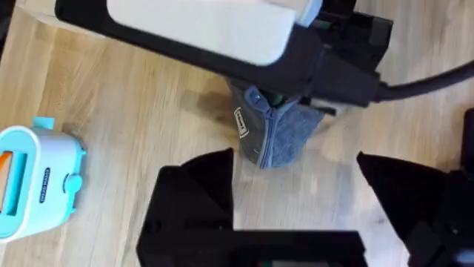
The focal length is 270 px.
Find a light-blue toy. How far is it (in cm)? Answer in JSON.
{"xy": [33, 178], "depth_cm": 31.2}
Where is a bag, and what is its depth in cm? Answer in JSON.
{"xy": [278, 137], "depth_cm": 31.2}
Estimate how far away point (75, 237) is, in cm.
39.5
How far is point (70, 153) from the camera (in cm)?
36.5
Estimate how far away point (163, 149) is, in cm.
39.5
